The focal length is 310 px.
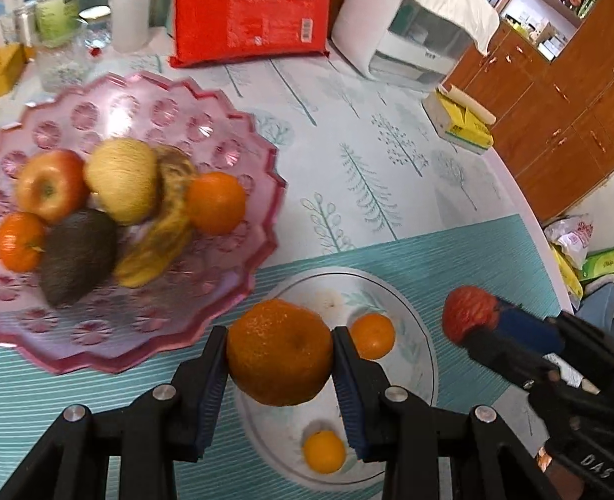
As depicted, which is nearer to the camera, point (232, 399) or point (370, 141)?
point (232, 399)

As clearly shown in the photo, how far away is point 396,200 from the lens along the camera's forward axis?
377 millimetres

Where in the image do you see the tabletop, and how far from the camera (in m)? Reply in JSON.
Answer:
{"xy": [377, 159], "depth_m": 0.403}

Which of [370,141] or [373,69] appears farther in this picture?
[373,69]

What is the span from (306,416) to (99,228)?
213 mm

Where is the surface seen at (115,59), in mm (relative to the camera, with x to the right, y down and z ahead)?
(-284, -299, 337)

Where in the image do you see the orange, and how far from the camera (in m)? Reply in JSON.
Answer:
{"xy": [279, 352], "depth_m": 0.096}

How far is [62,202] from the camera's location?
17.5cm

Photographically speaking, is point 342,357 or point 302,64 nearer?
point 342,357

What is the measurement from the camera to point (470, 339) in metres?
0.129

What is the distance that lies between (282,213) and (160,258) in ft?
0.448

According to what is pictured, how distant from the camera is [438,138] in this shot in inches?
20.12

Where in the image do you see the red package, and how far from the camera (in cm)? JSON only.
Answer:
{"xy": [250, 14], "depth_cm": 34.5}

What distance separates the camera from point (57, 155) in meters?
0.168

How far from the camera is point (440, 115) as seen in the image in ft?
1.670

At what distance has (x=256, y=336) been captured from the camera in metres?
0.098

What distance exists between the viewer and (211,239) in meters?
0.229

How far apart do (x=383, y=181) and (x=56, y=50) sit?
0.503 m

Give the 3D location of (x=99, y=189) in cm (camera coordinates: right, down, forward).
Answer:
(-14.7, -4.5, 18.0)

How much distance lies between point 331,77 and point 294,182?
28.2 centimetres
